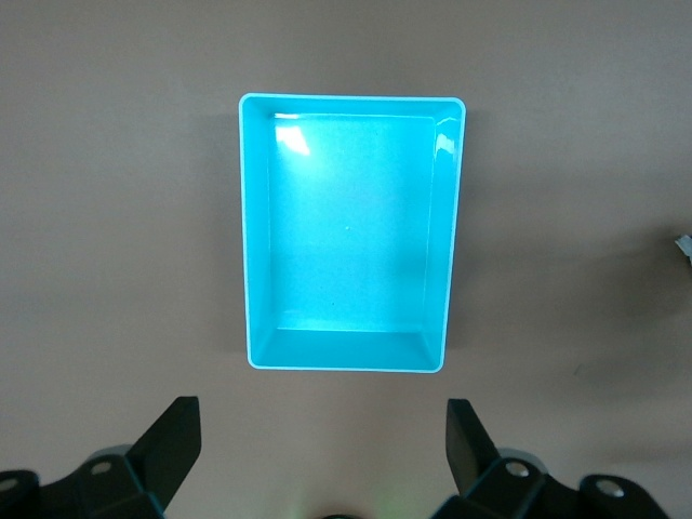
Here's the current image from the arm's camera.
How much distance separates the camera from the blue container at (351, 100)? (in mm) Digits only.
454
Depth of the point at (478, 480) from the viewer? (in mm) Digits only.
108
Along the viewing direction, how far away is the point at (103, 37)? (in mm) Digits only.
516
